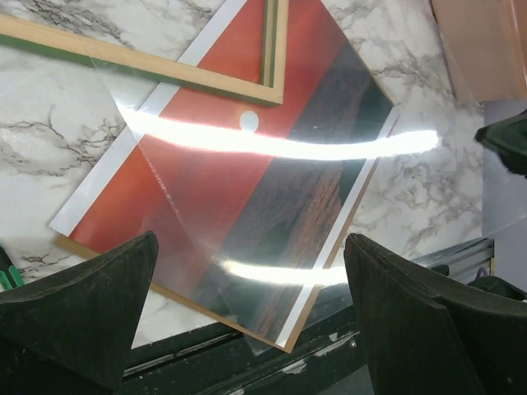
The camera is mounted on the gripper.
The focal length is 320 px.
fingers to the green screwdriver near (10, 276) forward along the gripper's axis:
3.2 centimeters
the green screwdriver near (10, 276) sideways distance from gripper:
18.9 centimeters left
